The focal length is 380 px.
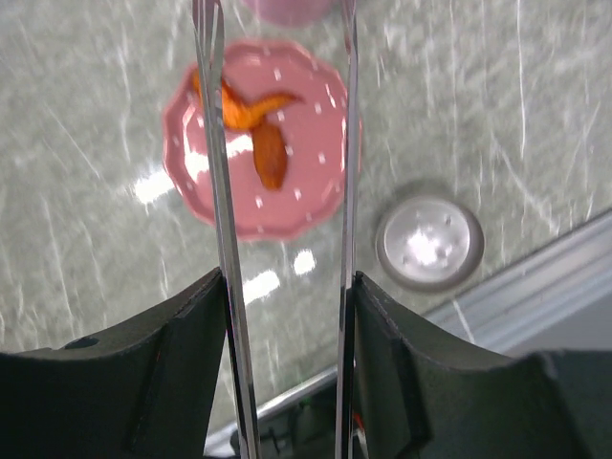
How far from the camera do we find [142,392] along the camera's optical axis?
0.071 meters

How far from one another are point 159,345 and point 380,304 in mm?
58

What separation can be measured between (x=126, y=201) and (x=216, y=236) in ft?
0.323

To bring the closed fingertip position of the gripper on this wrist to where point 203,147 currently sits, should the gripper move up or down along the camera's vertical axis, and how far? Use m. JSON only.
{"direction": "up", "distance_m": 0.102}

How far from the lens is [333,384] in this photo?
17.15 inches

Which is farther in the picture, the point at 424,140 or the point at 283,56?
the point at 424,140

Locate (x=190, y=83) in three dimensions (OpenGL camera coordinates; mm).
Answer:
(-109, 141, -355)

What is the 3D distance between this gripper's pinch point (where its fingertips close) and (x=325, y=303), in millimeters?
282

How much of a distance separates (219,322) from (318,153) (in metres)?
0.283

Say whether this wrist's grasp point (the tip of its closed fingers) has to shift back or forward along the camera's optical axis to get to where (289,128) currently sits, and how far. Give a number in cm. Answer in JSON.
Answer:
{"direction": "forward", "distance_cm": 23.1}

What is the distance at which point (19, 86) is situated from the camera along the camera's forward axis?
1.186ft

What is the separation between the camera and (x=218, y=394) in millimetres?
428

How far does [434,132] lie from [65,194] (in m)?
0.393

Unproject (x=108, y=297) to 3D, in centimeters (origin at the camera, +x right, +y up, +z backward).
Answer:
(-21.1, -7.1, -40.0)

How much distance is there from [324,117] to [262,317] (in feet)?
0.743

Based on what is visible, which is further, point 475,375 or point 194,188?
point 194,188

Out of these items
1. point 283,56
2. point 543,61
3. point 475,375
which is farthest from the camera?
point 543,61

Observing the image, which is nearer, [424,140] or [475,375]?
[475,375]

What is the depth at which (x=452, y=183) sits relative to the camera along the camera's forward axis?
1.358 feet

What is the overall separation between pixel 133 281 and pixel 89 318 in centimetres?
6.4

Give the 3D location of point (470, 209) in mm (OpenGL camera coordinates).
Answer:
(187, 25, -419)

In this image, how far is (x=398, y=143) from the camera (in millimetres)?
402

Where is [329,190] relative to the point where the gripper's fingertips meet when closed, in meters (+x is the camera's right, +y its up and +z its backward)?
(0.032, 0.061, -0.243)

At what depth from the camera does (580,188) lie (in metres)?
0.429

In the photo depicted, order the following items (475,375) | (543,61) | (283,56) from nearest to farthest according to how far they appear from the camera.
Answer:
(475,375) → (283,56) → (543,61)

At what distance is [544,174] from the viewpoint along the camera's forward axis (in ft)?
1.385

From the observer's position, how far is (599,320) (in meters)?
0.456
